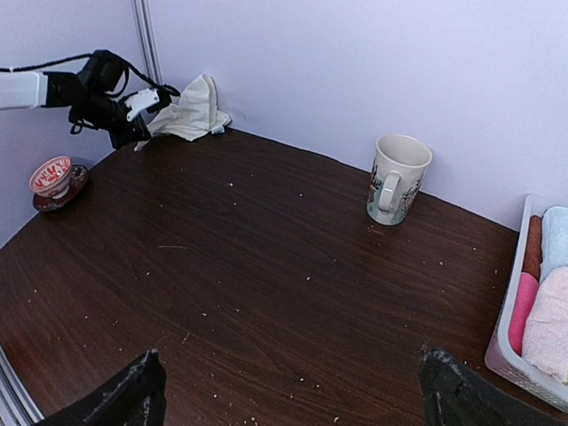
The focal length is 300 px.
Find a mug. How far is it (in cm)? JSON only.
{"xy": [389, 194], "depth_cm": 40.3}
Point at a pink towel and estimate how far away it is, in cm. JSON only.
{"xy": [527, 290], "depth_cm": 31.7}
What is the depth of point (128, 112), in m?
0.51
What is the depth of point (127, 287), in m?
0.41
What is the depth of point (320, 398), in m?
0.31
